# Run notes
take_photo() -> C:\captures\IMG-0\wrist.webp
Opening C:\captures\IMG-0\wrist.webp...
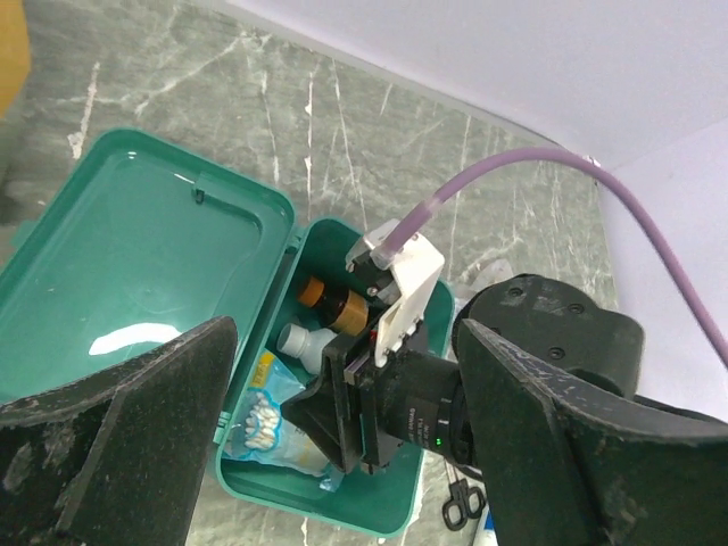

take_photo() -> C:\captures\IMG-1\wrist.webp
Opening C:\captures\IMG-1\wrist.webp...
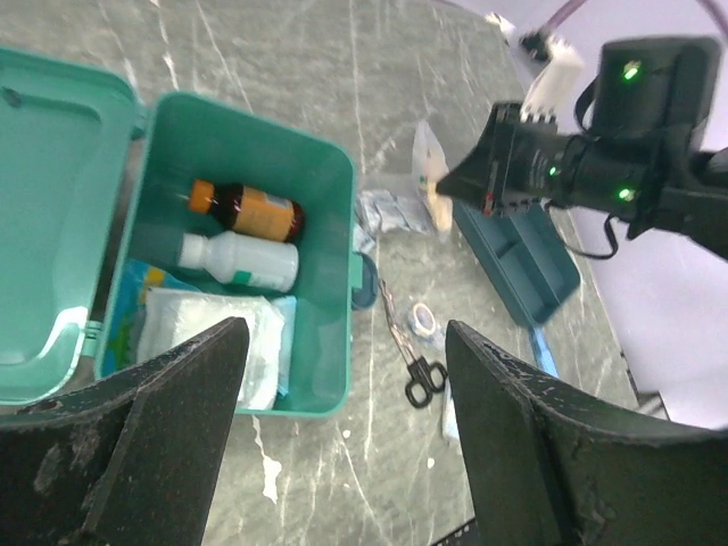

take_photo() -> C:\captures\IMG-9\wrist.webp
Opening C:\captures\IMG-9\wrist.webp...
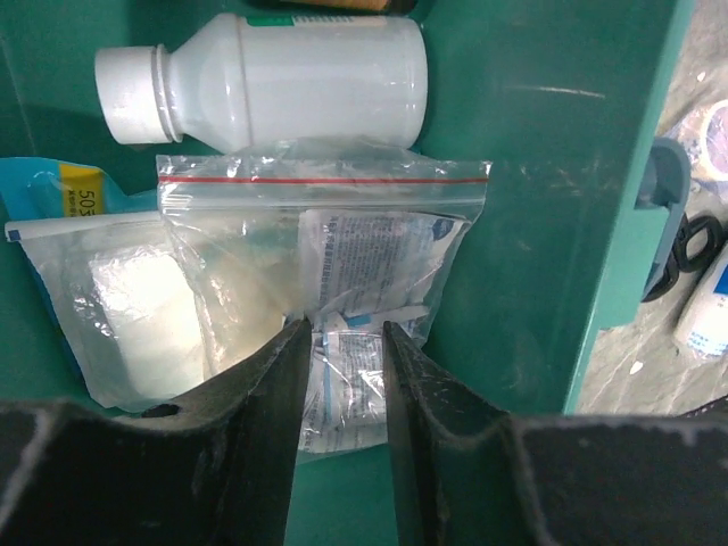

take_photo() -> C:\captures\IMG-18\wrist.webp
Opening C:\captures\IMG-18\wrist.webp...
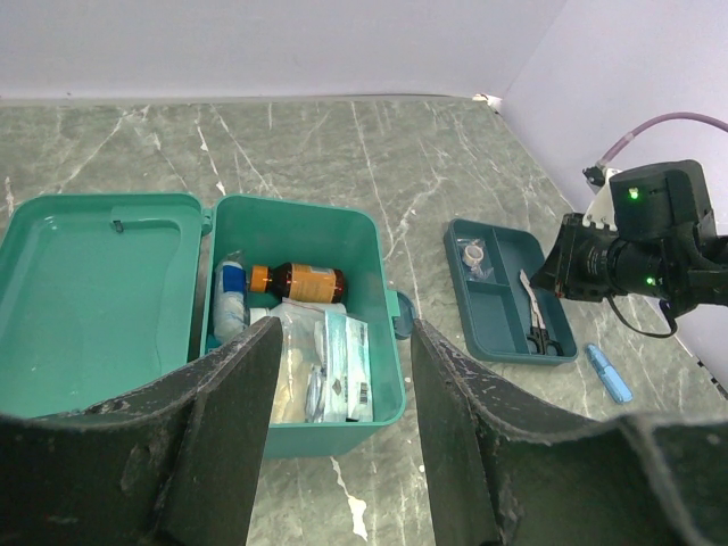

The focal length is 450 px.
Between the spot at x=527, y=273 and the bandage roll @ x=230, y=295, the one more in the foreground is the bandage roll @ x=230, y=295.
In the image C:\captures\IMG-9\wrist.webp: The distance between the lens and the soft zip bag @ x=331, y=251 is 13 centimeters.
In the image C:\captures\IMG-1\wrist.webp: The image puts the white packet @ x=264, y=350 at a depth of 37 centimeters.
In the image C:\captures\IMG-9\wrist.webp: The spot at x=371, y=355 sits 15 centimeters from the camera.
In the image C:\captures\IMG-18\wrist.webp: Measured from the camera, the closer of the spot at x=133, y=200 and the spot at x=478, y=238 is the spot at x=133, y=200.
